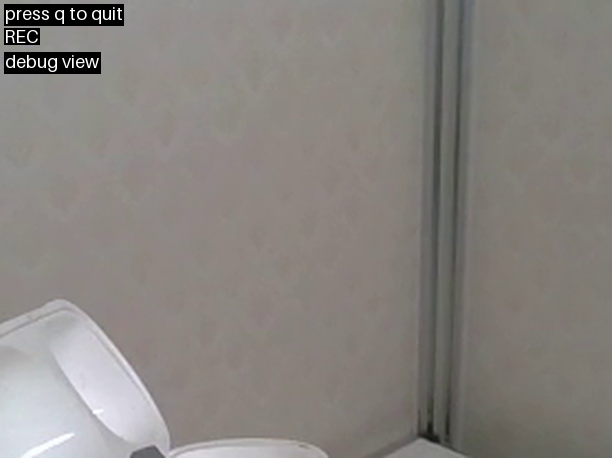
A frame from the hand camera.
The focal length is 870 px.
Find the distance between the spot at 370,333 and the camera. 927 millimeters
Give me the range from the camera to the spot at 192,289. 736 millimeters
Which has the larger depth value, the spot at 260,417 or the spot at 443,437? the spot at 443,437
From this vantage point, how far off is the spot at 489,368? 972 millimeters
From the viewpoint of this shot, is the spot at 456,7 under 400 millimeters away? no
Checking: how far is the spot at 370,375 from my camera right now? 940 millimeters
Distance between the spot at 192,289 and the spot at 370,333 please 261 millimeters
